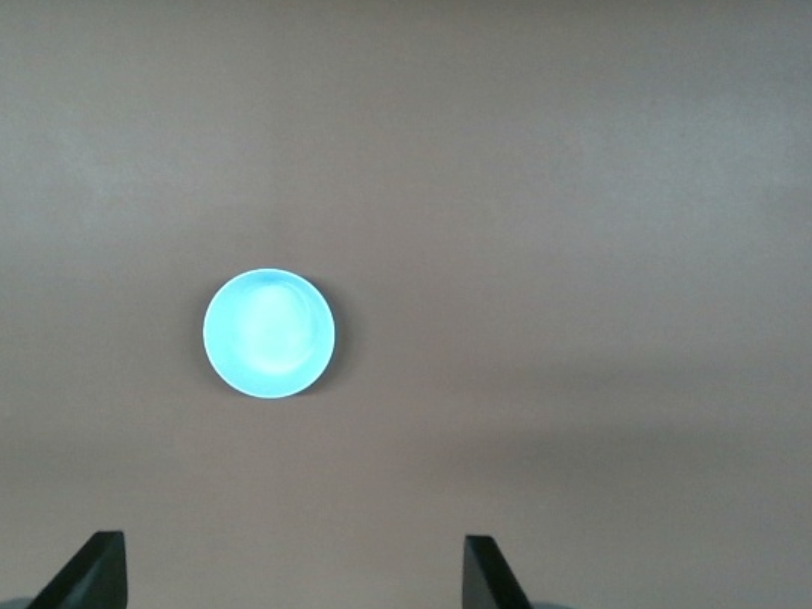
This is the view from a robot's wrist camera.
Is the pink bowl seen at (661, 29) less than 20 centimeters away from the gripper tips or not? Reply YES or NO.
I'd need a view that shows the pink bowl, and this one doesn't.
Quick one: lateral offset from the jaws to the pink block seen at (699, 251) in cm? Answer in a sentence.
There isn't a pink block in this view.
Locate a blue bowl and estimate the distance from the camera (cm).
(270, 335), 56.6 centimeters
